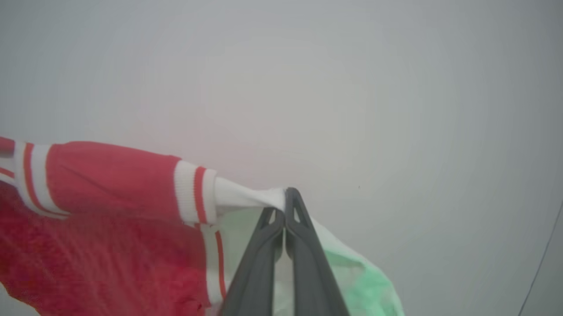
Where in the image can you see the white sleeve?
(246, 197)

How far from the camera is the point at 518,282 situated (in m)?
0.278

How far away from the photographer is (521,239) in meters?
0.269

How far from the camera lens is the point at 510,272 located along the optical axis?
0.276m
